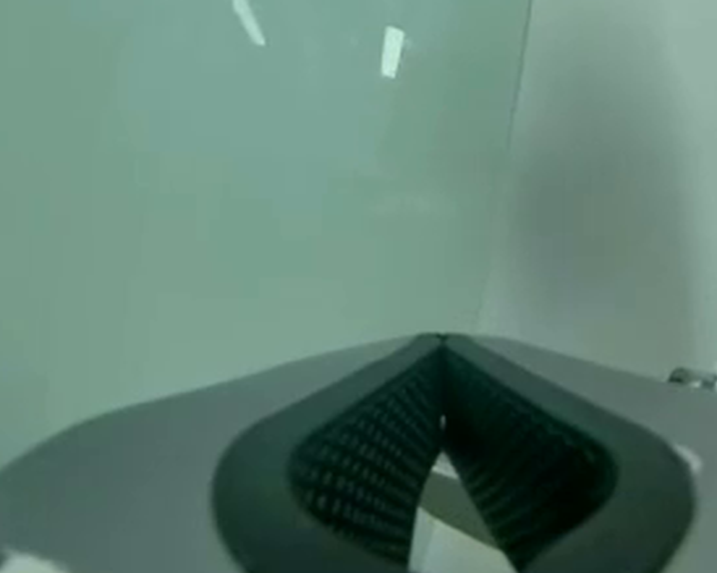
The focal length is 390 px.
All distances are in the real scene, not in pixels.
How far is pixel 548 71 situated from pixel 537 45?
0.033 m

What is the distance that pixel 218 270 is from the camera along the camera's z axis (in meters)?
0.436

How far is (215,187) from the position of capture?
417 millimetres

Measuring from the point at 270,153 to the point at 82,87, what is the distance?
26.3 cm

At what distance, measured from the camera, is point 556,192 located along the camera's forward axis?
13.97 inches

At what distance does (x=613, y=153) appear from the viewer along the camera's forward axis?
0.331 meters

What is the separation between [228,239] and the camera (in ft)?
1.403

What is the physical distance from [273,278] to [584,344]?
323 mm

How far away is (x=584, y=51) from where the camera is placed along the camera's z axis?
321mm

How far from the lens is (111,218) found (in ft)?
1.429

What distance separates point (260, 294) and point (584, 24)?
18.26 inches

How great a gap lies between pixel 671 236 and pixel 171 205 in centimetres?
52.9

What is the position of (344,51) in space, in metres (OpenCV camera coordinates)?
(-0.024, -0.247, 0.376)

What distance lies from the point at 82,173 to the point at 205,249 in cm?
18.2

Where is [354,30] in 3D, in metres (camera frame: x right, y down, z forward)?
(-0.015, -0.272, 0.369)

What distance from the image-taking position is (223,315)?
445 millimetres

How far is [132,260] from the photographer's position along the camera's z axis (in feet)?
1.452

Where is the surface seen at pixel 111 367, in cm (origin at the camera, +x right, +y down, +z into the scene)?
(-29.0, 10.8, 47.0)
